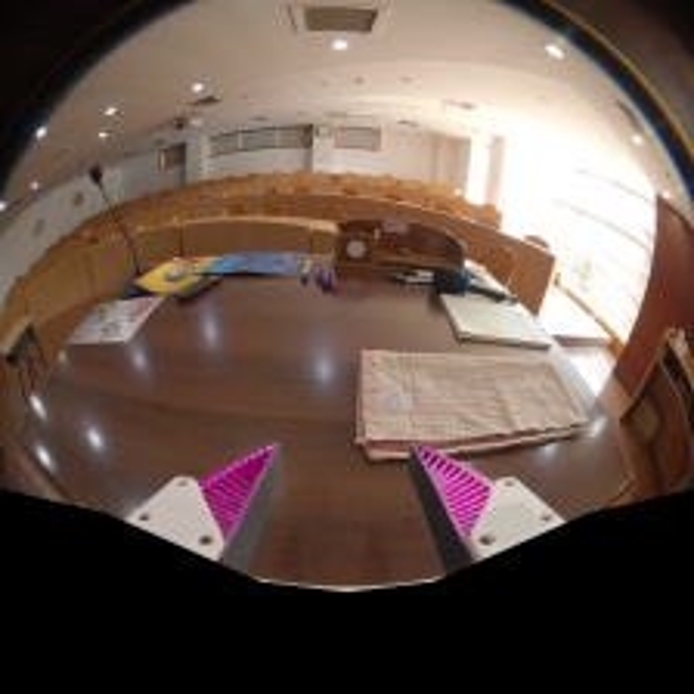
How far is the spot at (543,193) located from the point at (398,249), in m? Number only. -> 4.968
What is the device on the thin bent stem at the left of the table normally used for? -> It is a microphone, used to pick up a speaker's voice so it can be amplified or recorded.
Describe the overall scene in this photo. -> A gripper with two fingers reaches over a dark brown table in a lecture hall, with curved rows of wooden seating behind it. On the table are a folded checked cloth, some papers or booklets, a few markers and a microphone on a thin stand. Bright light comes in through large windows on the right.
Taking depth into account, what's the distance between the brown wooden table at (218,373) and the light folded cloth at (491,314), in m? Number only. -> 0.587
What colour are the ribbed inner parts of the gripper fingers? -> Bright pink or magenta
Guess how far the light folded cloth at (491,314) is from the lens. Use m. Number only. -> 0.579
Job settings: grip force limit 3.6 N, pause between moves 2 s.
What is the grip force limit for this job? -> The grip force limit is 3.6 N.
